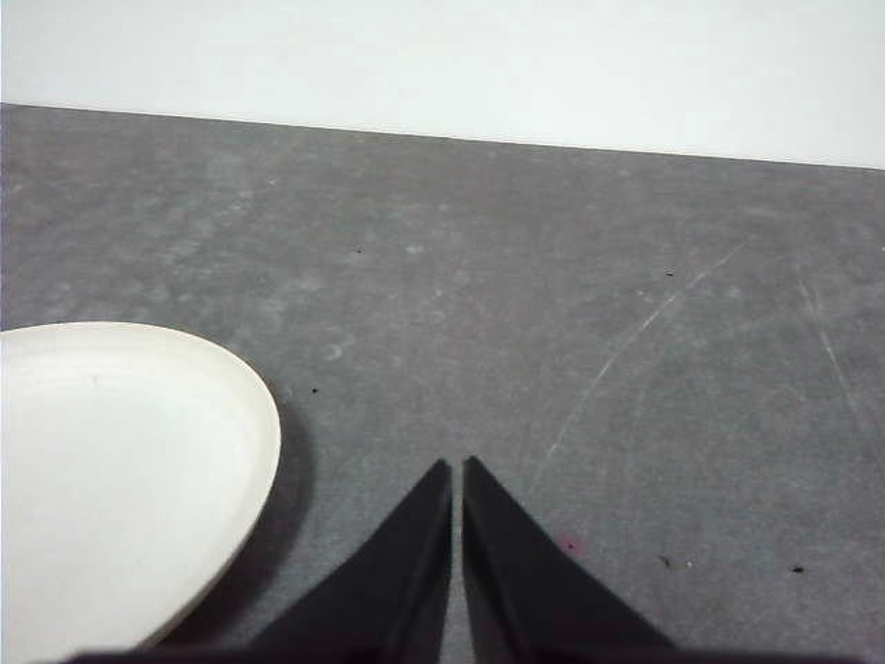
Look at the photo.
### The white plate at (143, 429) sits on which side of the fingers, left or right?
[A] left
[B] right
[A] left

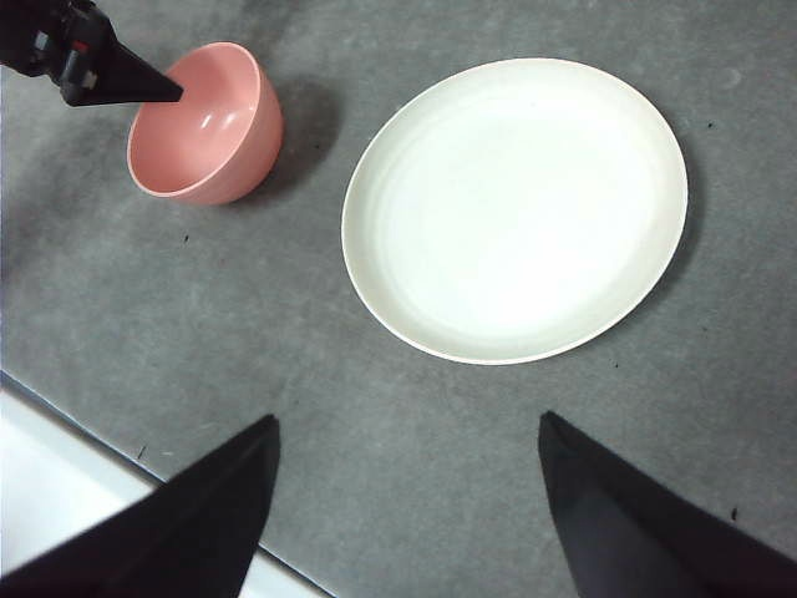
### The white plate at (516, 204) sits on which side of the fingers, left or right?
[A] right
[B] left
[A] right

